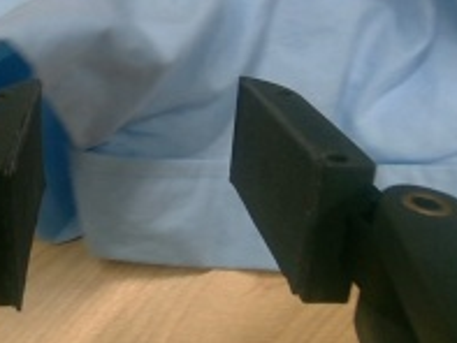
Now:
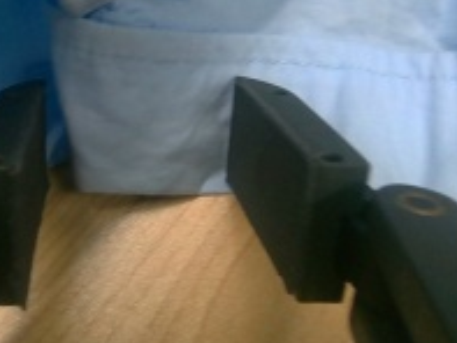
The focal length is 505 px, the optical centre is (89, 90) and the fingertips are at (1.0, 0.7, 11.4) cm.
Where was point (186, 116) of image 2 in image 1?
[154, 211]
